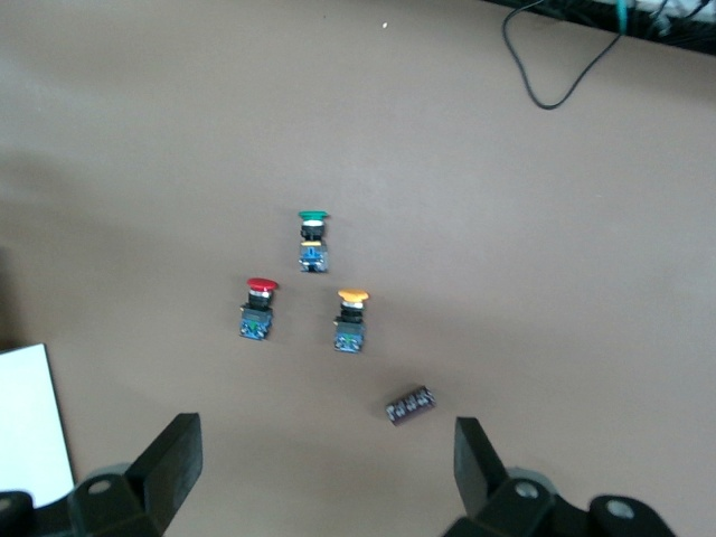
Input: Guess how far the small dark block @ (x=412, y=404) is from the lens. (Unit: millimeters) No need to be exact.
Output: 570
Input: Could you tell me how far apart the spot at pixel (x=199, y=47) and the small dark block @ (x=412, y=404) really are? (Unit: millimeters) No need to be exact.
Output: 553
Input: How far is it from the spot at pixel (x=366, y=94) over to the spot at pixel (x=589, y=391)? (Unit: millimeters) No need to be exact.
Output: 489
Input: So how far away from us is the spot at pixel (x=589, y=391) in this picture? (Unit: millimeters) No need to be exact.
Output: 571
Input: Guess how far the spot at pixel (x=331, y=459) is from the lens. (Unit: millimeters) No need to be exact.
Output: 607
